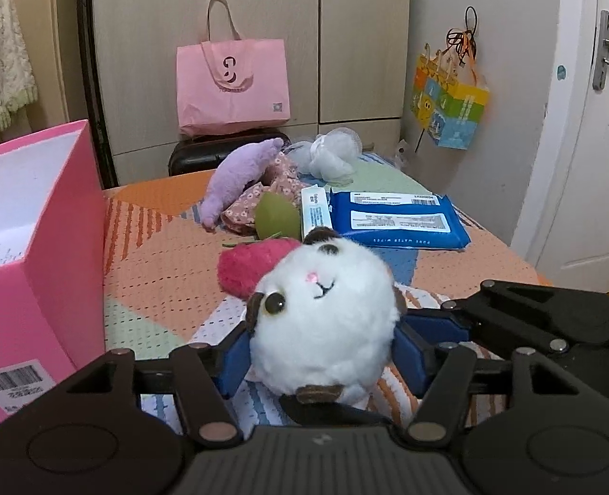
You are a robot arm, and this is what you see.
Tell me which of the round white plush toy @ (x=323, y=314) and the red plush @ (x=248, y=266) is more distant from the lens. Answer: the red plush
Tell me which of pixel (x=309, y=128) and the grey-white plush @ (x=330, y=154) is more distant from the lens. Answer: pixel (x=309, y=128)
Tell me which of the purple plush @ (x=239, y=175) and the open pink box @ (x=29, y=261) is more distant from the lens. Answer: the purple plush
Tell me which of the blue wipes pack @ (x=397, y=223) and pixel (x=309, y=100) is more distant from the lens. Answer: pixel (x=309, y=100)
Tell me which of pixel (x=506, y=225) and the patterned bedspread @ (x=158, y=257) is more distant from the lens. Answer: pixel (x=506, y=225)
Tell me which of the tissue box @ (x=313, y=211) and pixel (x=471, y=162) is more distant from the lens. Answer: pixel (x=471, y=162)
